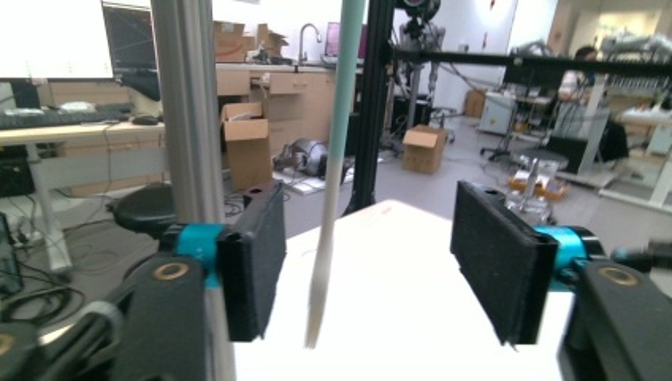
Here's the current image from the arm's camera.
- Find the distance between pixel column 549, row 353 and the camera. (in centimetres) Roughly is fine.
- About 42cm
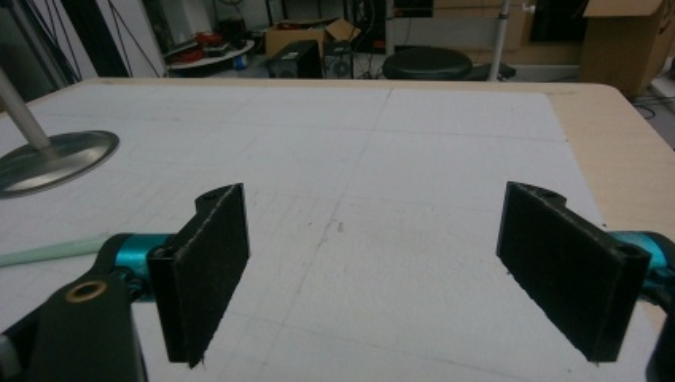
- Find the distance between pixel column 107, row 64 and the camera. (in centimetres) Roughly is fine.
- About 133cm
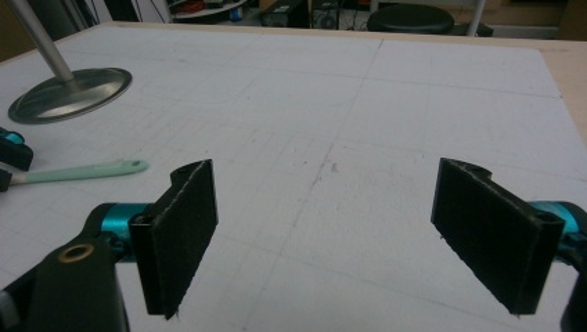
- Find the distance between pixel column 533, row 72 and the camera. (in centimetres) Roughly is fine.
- About 34cm
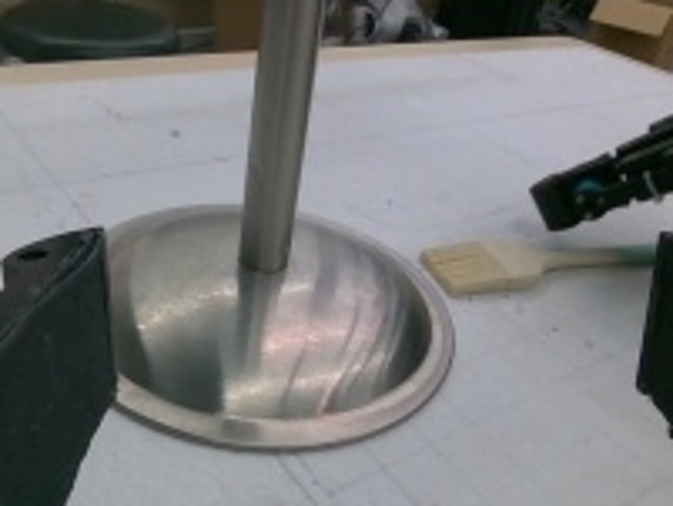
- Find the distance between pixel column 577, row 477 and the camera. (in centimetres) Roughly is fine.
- About 23cm
